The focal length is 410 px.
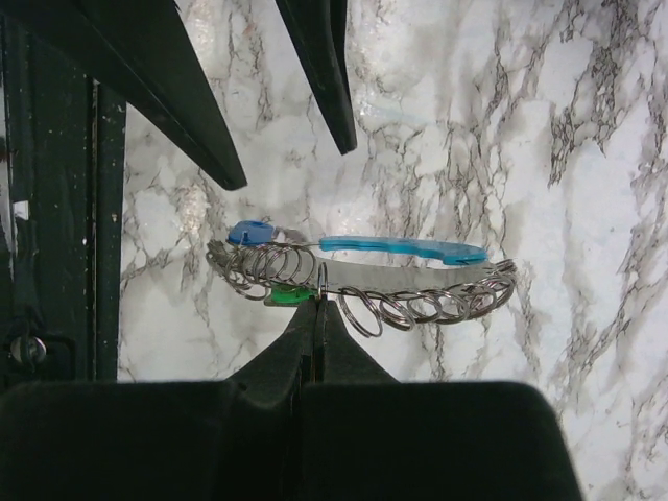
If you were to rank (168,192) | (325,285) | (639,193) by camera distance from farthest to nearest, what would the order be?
1. (639,193)
2. (168,192)
3. (325,285)

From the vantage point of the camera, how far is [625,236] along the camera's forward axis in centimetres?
39.6

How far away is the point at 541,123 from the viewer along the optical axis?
361mm

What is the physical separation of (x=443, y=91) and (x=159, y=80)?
0.976ft

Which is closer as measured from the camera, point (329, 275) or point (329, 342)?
point (329, 342)

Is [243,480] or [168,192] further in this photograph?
[168,192]

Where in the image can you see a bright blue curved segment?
[402,247]

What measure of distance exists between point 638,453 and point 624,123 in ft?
1.232

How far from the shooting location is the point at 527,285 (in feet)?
1.317

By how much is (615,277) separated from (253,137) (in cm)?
37.6

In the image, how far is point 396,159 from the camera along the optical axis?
0.359 m

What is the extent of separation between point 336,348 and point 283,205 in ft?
0.907

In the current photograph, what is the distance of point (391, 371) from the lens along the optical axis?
0.416m

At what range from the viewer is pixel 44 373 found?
0.382 meters

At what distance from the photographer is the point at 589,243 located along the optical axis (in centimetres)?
39.5

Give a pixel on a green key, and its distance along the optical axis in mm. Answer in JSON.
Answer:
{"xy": [289, 296], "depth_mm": 166}

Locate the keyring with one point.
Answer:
(418, 277)

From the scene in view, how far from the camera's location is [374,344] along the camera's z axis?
40.6cm

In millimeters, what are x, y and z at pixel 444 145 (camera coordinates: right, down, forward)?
(94, -94, 359)

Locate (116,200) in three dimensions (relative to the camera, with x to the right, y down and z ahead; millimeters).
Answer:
(-195, -46, 359)
